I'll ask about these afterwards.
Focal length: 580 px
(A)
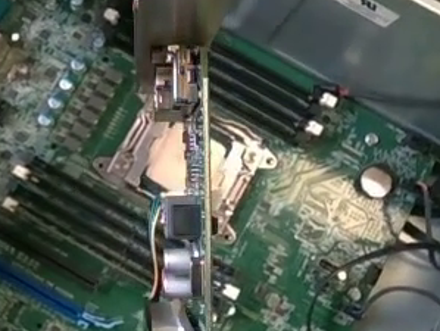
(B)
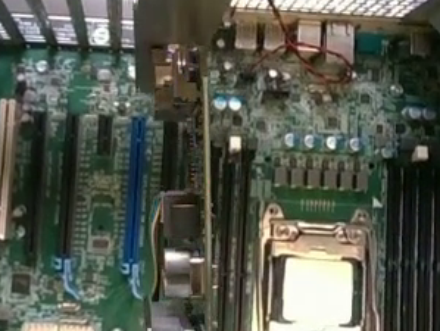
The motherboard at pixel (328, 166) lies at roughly 38.2 cm from the camera.
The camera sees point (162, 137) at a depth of 36.6 cm.
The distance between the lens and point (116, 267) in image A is 35.3 cm.
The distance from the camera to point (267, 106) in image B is 38.0 cm.
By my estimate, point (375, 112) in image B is 39.1 cm from the camera.
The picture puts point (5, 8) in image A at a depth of 36.2 cm.
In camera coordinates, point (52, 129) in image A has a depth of 36.3 cm.
